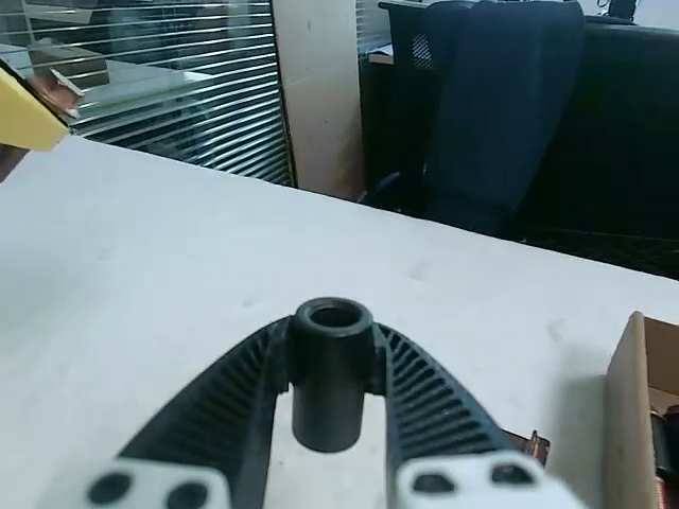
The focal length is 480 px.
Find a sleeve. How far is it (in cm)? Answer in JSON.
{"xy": [331, 383], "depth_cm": 12.1}
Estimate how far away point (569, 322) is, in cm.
34.9
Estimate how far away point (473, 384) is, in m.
0.29
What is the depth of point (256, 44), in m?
1.21
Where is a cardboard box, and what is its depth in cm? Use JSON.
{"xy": [638, 425], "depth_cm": 21.4}
